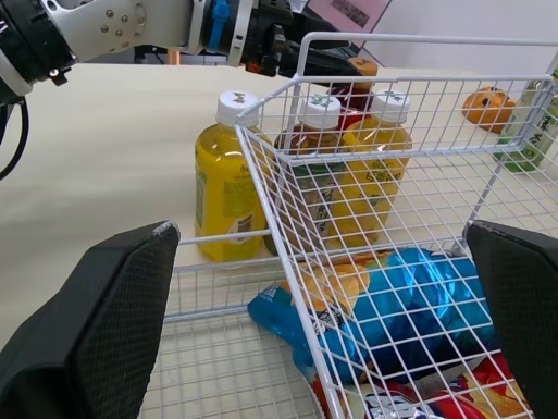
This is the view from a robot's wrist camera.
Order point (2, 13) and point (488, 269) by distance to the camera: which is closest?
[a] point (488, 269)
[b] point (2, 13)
a

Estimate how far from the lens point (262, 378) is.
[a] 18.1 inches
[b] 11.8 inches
b

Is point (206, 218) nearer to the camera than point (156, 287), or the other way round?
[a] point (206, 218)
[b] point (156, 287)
b

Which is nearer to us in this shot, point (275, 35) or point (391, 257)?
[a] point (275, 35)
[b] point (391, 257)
b

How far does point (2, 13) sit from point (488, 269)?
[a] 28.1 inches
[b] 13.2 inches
b

